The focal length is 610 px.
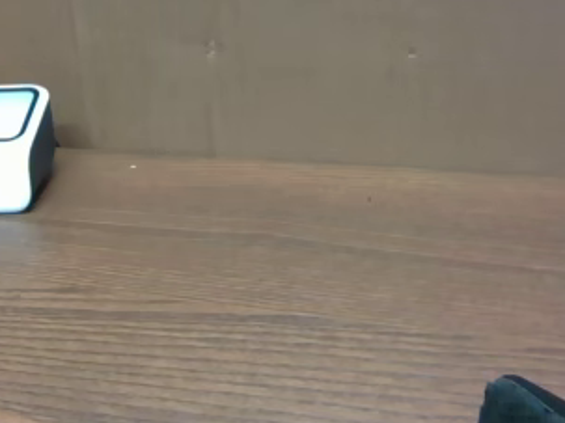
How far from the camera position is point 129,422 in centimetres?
32.8

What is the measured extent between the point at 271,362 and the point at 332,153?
12.17 inches

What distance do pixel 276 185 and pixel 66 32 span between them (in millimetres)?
282

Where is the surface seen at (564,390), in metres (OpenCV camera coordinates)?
(0.154, 0.099, 0.364)

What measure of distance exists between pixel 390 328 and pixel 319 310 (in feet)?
0.15

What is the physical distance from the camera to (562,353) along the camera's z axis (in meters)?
0.39

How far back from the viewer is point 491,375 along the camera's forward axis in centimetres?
37.4

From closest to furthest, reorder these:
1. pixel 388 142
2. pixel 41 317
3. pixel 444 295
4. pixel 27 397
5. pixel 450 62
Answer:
pixel 27 397 < pixel 41 317 < pixel 444 295 < pixel 450 62 < pixel 388 142

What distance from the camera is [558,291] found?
44.7 centimetres

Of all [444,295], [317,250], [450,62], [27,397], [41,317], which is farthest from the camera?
[450,62]

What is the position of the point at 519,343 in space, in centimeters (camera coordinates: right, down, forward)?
(14.3, 8.0, 39.8)

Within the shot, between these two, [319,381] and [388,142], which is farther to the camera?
[388,142]

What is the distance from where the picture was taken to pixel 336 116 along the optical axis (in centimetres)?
61.8

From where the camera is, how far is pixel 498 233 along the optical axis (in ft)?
1.69

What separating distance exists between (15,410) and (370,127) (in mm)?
422

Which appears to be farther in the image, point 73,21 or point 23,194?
point 73,21

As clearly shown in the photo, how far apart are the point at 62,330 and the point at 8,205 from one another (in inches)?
7.48

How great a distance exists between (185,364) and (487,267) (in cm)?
23.9

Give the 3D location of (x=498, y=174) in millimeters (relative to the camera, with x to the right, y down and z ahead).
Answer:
(206, -37, 618)

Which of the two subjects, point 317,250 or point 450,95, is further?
point 450,95

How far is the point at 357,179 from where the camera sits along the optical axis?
608 mm

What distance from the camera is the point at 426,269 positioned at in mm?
469

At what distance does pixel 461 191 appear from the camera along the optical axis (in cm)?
58.5
